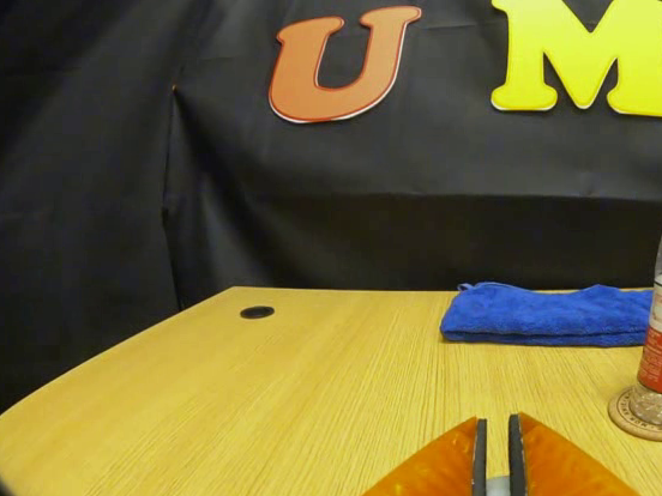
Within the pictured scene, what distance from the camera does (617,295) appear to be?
1.291ft

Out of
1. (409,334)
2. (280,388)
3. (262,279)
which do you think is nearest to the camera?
(280,388)

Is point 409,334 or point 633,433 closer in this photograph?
point 633,433

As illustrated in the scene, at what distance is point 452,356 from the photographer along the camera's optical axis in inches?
14.58

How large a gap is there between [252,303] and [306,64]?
51.0 cm

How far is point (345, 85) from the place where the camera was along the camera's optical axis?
0.656m

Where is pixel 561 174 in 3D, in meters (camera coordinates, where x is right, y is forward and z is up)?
(0.344, 0.500, 0.137)

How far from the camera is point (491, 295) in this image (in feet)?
1.557

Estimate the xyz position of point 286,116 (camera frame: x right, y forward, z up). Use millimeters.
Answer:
(-106, 704, 277)

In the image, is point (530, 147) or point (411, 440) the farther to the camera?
point (530, 147)

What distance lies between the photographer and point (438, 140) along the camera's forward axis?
583 millimetres

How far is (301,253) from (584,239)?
49.5 cm

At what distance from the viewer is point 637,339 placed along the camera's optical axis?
1.003 feet

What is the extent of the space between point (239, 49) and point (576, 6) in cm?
69.3

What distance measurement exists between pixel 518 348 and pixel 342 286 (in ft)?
1.229

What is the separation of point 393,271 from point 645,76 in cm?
58.4

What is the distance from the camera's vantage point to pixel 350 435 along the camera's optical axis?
0.255m

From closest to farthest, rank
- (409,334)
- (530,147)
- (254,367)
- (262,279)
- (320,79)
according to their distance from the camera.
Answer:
(254,367) < (409,334) < (530,147) < (320,79) < (262,279)

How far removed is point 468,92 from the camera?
1.839 feet

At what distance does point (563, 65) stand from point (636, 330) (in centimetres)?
49.5

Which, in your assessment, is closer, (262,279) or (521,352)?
(521,352)

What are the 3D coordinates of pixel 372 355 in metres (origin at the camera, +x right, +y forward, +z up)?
(0.039, 0.399, -0.130)

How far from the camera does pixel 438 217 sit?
0.593 m
